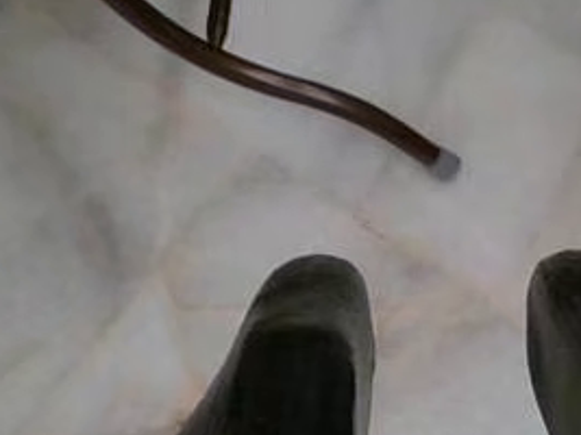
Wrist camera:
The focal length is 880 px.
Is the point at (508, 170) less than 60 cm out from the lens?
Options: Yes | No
No
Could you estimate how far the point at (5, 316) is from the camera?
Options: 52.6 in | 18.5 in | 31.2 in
31.2 in
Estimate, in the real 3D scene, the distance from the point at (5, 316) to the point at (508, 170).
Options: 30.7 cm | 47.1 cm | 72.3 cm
47.1 cm
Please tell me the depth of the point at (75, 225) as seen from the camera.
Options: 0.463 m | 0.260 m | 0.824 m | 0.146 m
0.824 m
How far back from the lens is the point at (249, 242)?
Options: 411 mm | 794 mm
794 mm
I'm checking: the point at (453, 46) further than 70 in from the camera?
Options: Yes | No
No
